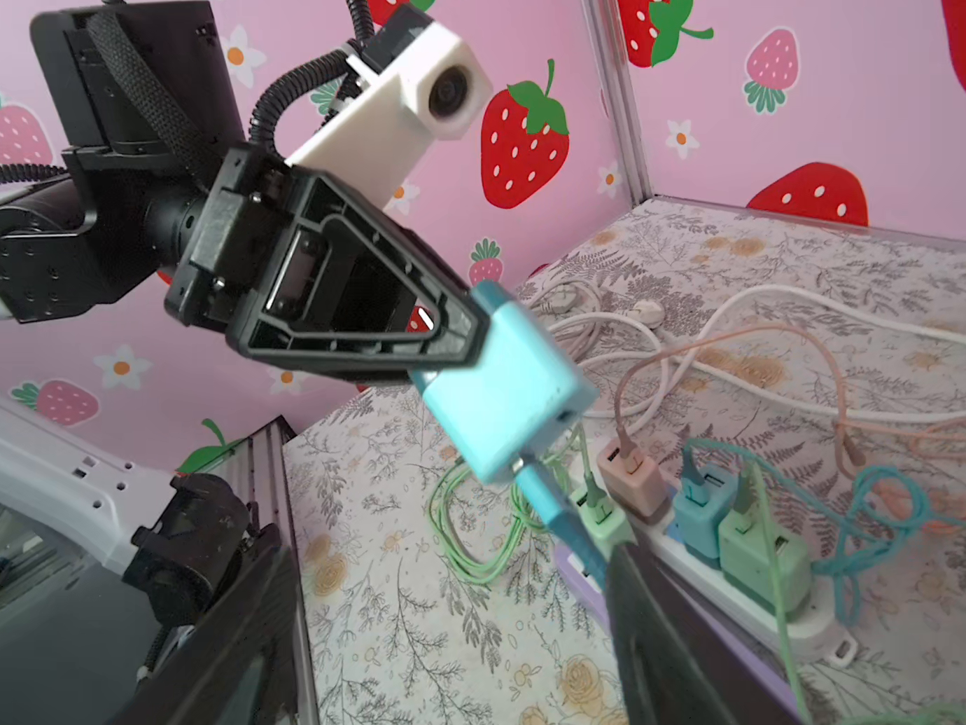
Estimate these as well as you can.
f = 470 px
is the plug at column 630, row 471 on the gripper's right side Yes
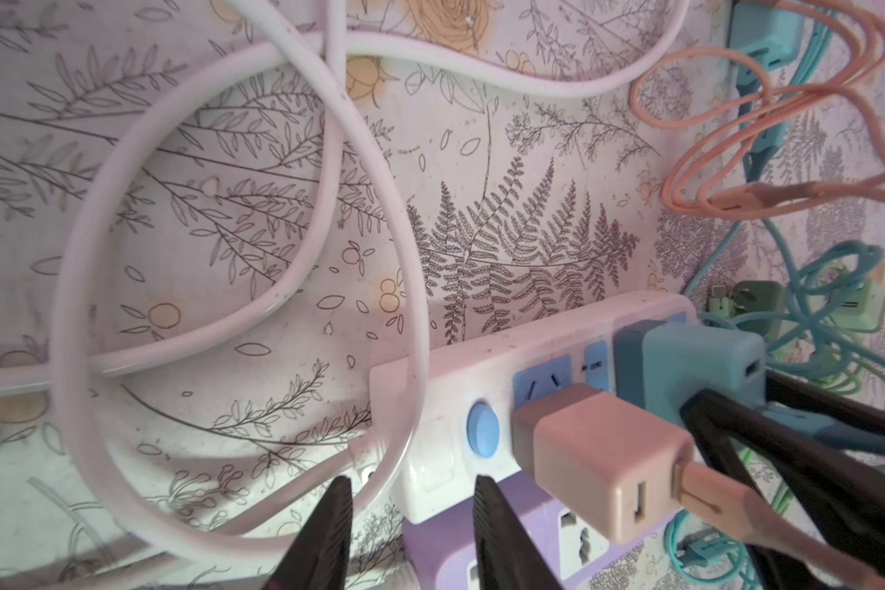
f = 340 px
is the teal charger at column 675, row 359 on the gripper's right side Yes
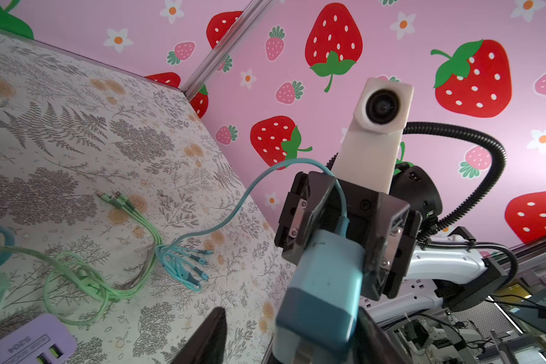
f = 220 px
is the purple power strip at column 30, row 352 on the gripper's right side No
